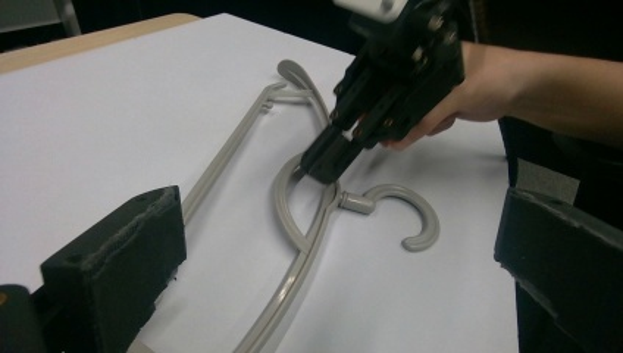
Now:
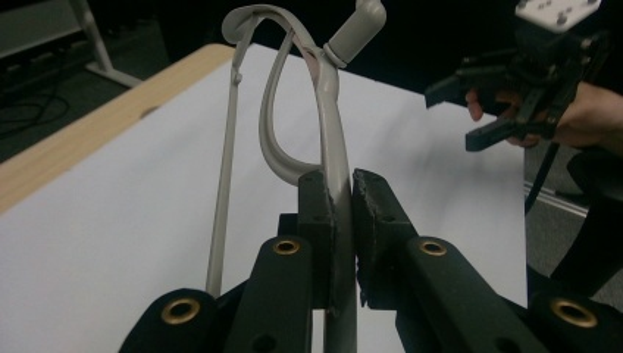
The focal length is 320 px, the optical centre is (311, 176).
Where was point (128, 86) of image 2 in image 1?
hidden
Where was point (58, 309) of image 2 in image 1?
out of view
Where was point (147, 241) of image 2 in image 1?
[33, 166]
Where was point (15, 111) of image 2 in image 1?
out of view
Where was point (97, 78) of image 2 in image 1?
hidden
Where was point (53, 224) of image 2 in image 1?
out of view
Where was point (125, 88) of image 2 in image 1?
hidden
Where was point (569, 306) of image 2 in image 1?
on the gripper
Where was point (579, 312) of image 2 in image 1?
on the gripper
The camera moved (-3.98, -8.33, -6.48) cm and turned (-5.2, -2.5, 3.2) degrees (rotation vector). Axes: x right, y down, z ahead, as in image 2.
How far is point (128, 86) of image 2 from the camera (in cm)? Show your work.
In image 1: hidden, so can't triangulate
Depth by eye: about 165.0 cm
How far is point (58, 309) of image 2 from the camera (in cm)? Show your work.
In image 1: out of view, so can't triangulate
Depth by eye: about 26.4 cm
